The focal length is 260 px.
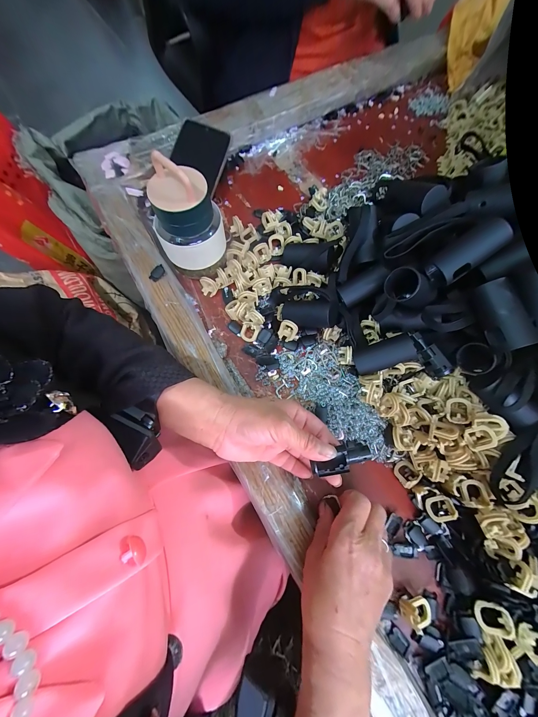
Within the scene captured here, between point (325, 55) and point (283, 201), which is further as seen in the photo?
point (325, 55)

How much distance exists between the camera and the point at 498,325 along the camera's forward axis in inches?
8.49

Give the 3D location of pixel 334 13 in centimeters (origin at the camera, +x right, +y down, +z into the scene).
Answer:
(10.9, -57.3, 42.6)

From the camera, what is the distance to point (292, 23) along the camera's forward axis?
409mm

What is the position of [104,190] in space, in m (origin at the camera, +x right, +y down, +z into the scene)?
(-0.240, -0.245, 0.374)

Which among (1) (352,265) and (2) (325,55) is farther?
(2) (325,55)

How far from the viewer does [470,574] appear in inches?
9.46

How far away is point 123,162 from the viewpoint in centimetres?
38.9

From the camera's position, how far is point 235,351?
0.322 m

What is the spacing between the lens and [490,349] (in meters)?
0.227

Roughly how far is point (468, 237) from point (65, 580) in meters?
0.357

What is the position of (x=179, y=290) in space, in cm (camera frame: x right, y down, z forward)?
(-11.5, -8.7, 33.1)

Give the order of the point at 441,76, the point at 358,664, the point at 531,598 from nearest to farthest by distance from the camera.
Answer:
the point at 358,664, the point at 531,598, the point at 441,76

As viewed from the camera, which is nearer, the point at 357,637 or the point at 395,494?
the point at 357,637

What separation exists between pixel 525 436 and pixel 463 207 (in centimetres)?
22.6

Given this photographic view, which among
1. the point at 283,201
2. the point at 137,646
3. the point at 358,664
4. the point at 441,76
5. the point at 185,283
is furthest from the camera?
the point at 441,76

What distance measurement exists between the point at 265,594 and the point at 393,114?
76.0 centimetres

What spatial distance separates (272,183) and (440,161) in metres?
0.275

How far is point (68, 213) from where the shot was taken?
590 mm

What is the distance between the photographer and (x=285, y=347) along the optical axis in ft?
1.058

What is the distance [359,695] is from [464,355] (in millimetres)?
276

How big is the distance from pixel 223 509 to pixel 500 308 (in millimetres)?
309

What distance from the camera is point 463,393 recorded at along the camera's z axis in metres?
0.275
